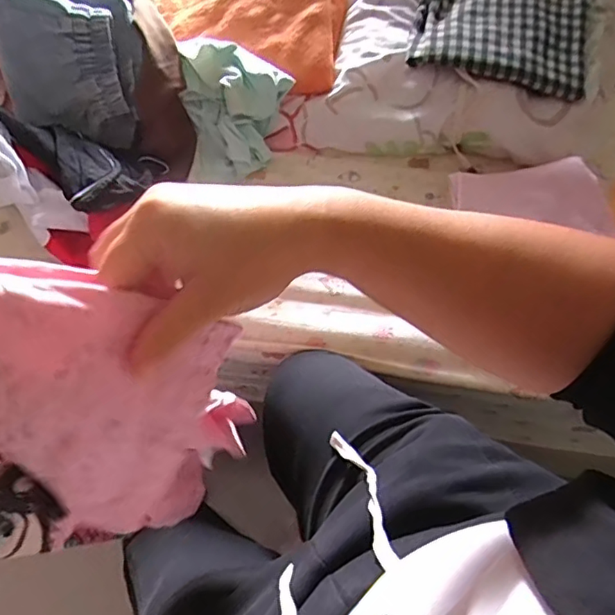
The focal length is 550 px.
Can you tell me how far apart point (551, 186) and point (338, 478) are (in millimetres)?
423

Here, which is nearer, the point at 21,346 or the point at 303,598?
the point at 21,346

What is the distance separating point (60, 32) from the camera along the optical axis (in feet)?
2.222

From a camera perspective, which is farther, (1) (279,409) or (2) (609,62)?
(2) (609,62)

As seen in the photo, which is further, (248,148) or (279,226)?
(248,148)

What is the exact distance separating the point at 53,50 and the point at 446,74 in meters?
0.488

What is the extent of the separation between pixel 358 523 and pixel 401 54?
0.580m

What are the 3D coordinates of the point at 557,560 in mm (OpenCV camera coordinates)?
(104, 105, 222)

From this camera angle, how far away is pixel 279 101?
2.416 feet

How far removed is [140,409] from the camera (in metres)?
0.287

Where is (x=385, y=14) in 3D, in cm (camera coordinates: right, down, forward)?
(10.7, -40.1, 75.7)

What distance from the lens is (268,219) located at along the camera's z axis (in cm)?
26.2

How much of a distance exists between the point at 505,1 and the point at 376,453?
2.046 feet

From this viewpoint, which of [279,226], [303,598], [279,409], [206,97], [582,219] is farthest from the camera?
[206,97]

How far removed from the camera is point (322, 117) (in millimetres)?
744

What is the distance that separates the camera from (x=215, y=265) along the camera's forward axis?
265 millimetres

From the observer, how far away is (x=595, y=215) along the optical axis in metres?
0.663

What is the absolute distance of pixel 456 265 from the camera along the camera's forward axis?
0.276 m

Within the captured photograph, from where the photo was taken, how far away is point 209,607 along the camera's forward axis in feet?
1.622

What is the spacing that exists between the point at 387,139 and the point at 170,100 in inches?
11.30

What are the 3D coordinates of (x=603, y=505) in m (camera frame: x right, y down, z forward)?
(0.137, 0.092, 0.249)

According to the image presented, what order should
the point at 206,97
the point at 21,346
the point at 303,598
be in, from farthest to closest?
the point at 206,97 > the point at 303,598 > the point at 21,346

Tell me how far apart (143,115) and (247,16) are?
0.198 m
